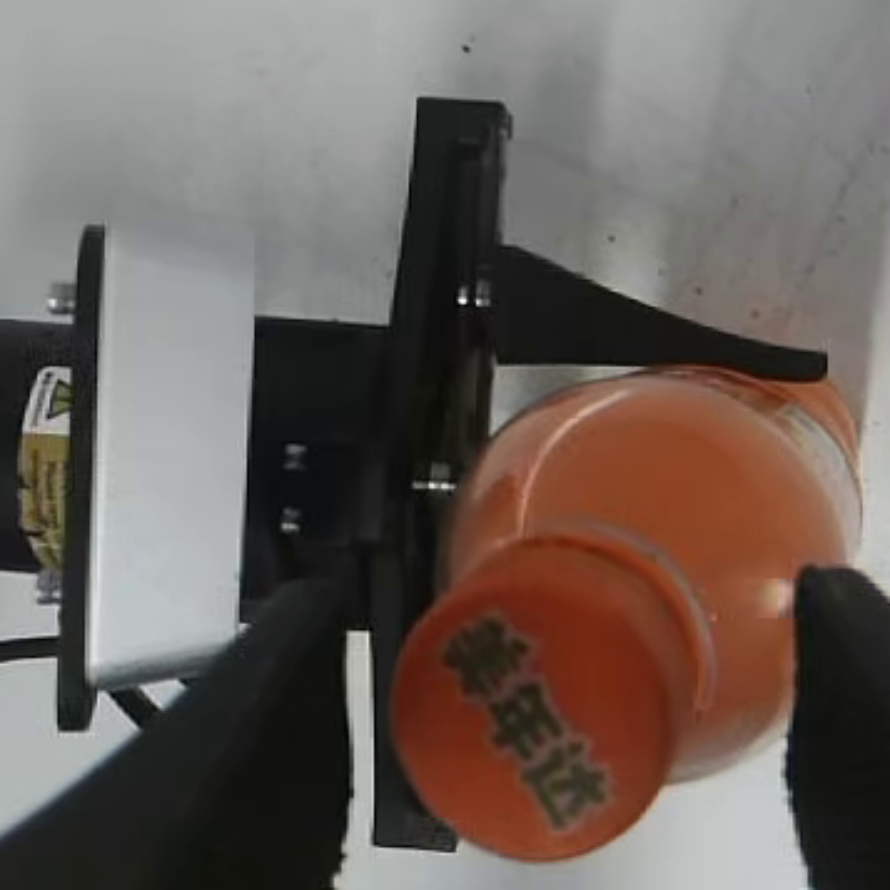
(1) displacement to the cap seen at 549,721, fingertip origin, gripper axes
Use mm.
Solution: Roughly 2 mm to the left, 1 mm down and 7 mm back.
